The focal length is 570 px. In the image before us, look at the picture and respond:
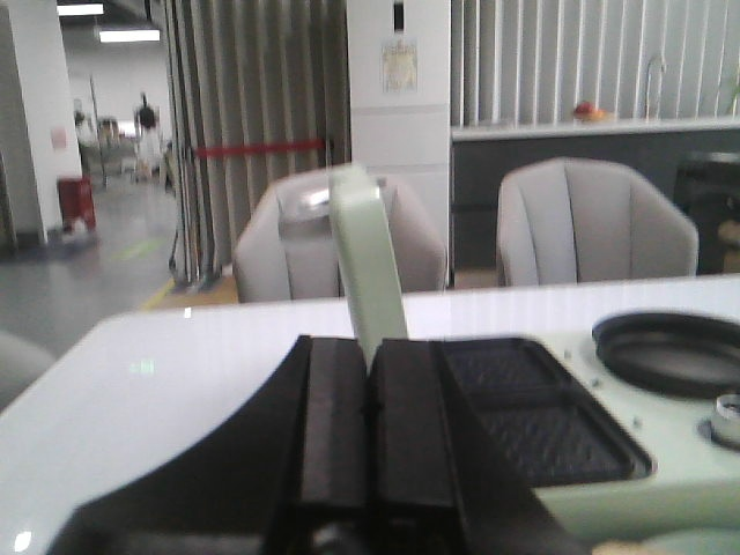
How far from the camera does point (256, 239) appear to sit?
124.6 cm

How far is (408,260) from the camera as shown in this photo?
1282 mm

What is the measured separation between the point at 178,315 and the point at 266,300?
0.379 m

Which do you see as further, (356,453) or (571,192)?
(571,192)

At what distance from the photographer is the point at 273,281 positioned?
1270mm

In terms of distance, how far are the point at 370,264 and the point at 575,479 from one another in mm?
194

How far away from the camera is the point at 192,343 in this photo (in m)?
0.765

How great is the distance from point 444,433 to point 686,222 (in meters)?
1.391

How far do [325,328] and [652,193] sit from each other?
0.933 meters

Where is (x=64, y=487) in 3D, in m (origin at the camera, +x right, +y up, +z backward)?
(-0.253, -0.194, -0.471)

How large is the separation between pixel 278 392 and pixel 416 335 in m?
0.666

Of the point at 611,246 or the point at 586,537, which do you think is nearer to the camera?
the point at 586,537

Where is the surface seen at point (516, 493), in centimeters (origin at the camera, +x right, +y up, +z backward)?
(1.9, -3.1, -7.3)

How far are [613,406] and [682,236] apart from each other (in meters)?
0.999

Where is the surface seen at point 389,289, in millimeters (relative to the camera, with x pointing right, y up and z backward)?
(10, -21, -323)

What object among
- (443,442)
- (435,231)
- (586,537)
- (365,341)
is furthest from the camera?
(435,231)

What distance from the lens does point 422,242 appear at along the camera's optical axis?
1.264 meters

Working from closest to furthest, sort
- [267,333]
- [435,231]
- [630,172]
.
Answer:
[267,333], [435,231], [630,172]

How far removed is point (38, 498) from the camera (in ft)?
1.493

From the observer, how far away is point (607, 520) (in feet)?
1.179

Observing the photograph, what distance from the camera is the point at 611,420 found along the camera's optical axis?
0.421 metres

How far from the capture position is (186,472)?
0.071m

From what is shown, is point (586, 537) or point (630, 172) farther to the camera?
point (630, 172)
